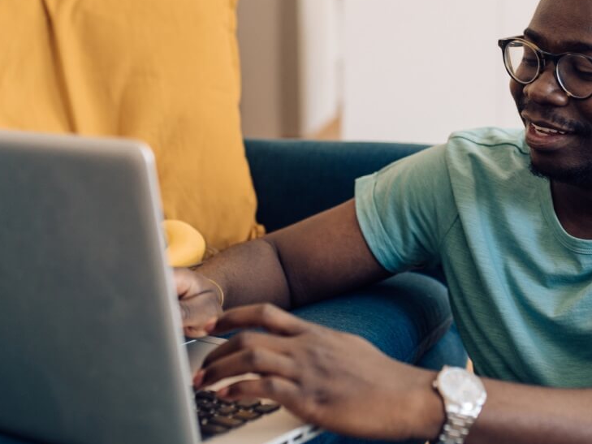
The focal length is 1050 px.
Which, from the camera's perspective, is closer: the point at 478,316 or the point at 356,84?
the point at 478,316

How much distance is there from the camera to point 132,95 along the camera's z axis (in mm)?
1709

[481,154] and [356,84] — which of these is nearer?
[481,154]

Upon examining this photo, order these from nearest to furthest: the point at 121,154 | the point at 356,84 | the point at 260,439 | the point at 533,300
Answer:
the point at 121,154, the point at 260,439, the point at 533,300, the point at 356,84

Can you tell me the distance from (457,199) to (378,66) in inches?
85.4

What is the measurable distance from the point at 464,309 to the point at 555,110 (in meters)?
0.28

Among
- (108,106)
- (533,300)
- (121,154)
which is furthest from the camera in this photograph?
(108,106)

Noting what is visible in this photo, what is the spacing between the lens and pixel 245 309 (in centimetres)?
94

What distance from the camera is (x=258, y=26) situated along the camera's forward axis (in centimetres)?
406

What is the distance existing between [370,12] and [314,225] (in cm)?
211

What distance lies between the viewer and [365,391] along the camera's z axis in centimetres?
86

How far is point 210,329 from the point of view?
0.98 meters

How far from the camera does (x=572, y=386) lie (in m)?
1.21

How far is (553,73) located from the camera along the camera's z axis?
1216mm

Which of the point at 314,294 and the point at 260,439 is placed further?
the point at 314,294

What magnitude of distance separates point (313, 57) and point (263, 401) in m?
3.56

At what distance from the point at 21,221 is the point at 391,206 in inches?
25.8

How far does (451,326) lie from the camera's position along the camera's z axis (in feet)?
5.31

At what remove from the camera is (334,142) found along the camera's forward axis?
1.77 meters

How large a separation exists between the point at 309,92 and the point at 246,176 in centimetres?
267

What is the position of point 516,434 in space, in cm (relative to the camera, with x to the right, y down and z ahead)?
(19, 18, 89)

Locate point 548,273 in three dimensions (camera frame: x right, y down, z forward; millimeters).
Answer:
(301, 62, 1237)

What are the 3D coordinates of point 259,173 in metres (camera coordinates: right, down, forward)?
(-0.06, -0.08, 1.80)
